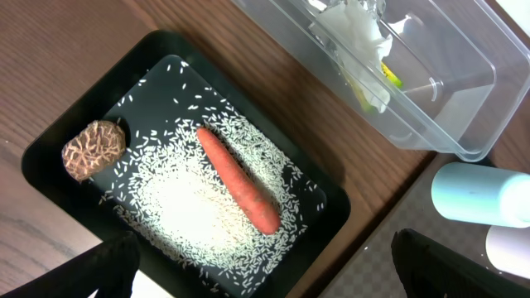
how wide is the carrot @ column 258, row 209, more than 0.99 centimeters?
yes
